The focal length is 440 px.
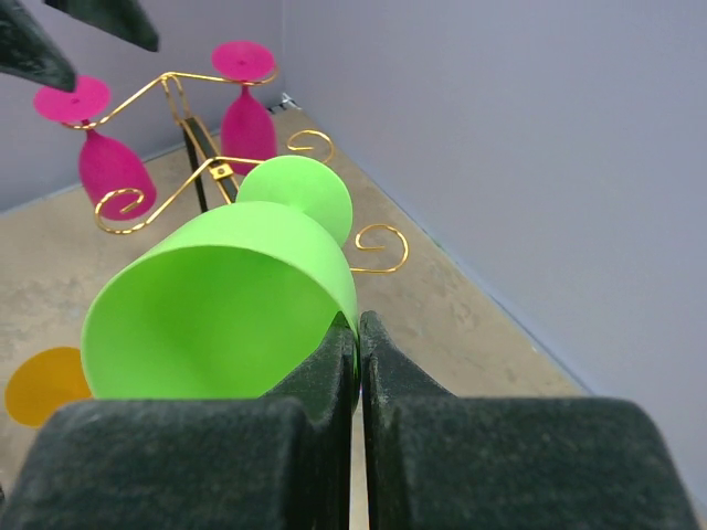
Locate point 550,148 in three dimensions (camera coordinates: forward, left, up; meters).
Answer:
(0.558, -0.246, 0.158)

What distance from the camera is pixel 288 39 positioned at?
2.860 feet

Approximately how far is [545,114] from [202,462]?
1.977 feet

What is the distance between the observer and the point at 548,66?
0.510 metres

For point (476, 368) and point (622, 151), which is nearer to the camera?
point (622, 151)

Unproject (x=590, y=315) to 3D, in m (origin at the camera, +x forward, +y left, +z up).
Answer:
(0.629, -0.335, -0.065)

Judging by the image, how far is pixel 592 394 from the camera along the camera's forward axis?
69.0 cm

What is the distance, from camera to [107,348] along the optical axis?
13.1 centimetres

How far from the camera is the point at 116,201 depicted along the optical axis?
0.558 meters

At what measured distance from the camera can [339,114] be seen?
2.839 feet

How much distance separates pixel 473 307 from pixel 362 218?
25.8 cm

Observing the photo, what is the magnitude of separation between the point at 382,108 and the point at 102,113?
0.487m

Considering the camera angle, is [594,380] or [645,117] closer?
[645,117]

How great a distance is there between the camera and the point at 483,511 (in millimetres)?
30

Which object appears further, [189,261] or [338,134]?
[338,134]

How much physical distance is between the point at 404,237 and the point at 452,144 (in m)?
0.192

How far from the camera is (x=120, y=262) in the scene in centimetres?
69.3

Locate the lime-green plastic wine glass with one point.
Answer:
[221, 320]
